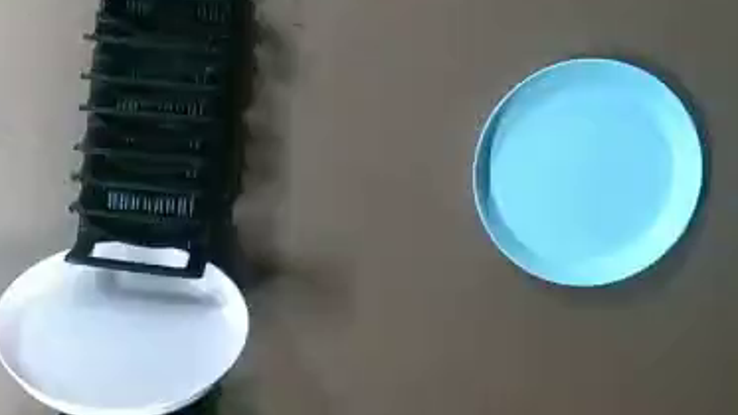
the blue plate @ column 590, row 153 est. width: 18 centimeters
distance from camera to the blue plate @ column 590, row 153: 63 centimeters
